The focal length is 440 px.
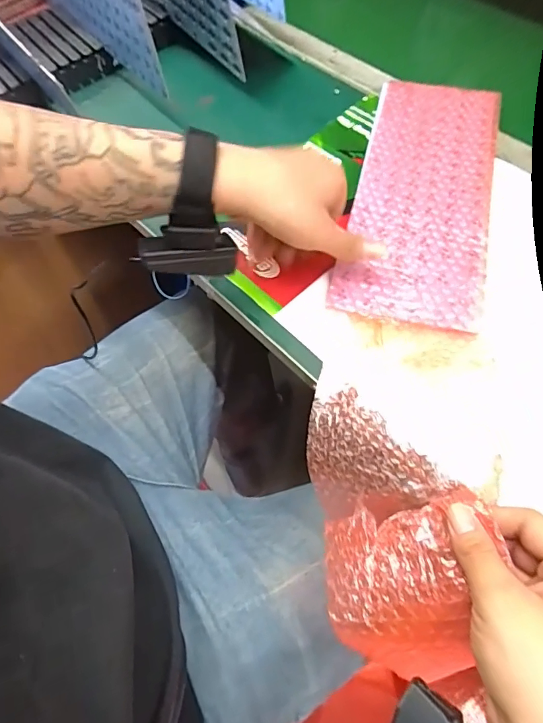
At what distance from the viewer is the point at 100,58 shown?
20.84 inches

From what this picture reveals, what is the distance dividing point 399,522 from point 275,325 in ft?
0.596

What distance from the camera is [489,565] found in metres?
0.232

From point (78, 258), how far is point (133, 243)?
0.119 m

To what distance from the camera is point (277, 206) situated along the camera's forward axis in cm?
30.8

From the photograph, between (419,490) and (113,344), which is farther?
(113,344)

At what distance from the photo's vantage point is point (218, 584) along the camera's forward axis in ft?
1.234

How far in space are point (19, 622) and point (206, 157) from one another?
28.1 cm

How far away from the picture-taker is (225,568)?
0.387m

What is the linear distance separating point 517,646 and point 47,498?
26.9cm

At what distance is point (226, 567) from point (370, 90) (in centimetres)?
53.6

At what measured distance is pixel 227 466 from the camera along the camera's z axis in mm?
909

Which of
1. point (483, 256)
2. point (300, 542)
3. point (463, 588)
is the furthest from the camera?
point (300, 542)

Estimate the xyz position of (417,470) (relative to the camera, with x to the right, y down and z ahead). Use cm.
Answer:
(10.0, 7.5, 30.1)

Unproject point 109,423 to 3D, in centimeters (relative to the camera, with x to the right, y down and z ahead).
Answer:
(-17.8, 6.8, 48.4)

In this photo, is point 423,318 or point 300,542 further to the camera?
point 300,542

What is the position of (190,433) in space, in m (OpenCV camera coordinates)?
(-0.100, 0.089, 0.544)

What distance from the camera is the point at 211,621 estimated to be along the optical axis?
358 mm

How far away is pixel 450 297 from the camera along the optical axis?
36.2 centimetres

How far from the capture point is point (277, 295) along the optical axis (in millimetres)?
391

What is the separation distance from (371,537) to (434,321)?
0.174 meters

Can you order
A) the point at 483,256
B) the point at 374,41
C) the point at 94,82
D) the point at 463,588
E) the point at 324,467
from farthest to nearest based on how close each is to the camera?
the point at 374,41
the point at 94,82
the point at 483,256
the point at 324,467
the point at 463,588

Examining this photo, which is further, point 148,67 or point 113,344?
point 113,344
